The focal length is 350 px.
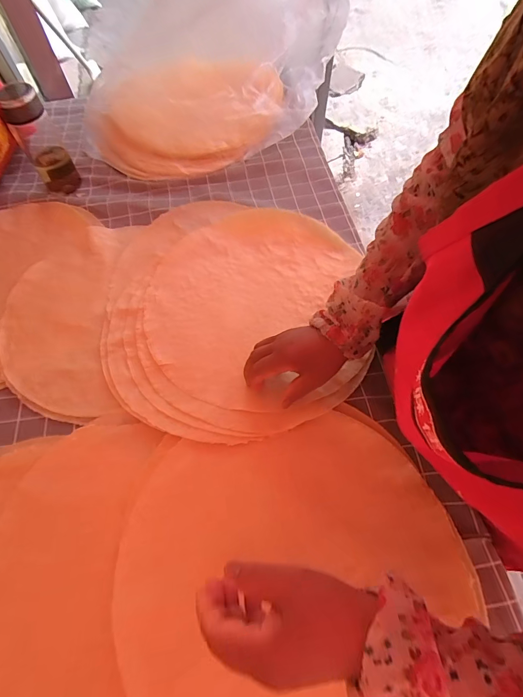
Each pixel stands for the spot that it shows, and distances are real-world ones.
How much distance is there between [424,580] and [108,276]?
0.597m

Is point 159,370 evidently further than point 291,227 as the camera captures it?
No

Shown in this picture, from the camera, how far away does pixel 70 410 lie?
0.483 metres

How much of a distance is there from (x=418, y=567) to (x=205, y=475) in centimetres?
25.1

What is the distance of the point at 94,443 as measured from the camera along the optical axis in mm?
447

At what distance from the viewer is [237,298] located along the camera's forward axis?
0.562 meters

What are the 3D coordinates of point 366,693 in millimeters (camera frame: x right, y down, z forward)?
(63, 211, 225)

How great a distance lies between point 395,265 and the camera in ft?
1.267

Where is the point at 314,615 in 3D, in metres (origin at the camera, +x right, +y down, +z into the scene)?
(0.036, 0.181, 0.247)

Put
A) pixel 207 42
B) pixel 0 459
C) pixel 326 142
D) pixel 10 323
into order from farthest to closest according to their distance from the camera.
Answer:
1. pixel 326 142
2. pixel 207 42
3. pixel 10 323
4. pixel 0 459

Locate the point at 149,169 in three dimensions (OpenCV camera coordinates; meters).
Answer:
(-0.226, -0.363, 0.697)

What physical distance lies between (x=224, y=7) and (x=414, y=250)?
24.32 inches

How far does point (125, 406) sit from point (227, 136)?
551 millimetres

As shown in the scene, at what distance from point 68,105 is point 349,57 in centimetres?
195.5

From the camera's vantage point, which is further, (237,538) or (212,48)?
(212,48)

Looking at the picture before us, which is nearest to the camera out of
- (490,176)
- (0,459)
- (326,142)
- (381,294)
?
(490,176)

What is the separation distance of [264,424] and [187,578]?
0.188m

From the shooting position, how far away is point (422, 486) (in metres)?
0.423

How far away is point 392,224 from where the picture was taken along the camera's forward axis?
0.384 metres

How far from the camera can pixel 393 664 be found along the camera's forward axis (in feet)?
0.731

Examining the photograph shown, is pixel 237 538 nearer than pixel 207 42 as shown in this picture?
Yes

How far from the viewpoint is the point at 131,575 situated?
0.373 m

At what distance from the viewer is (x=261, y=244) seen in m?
0.606
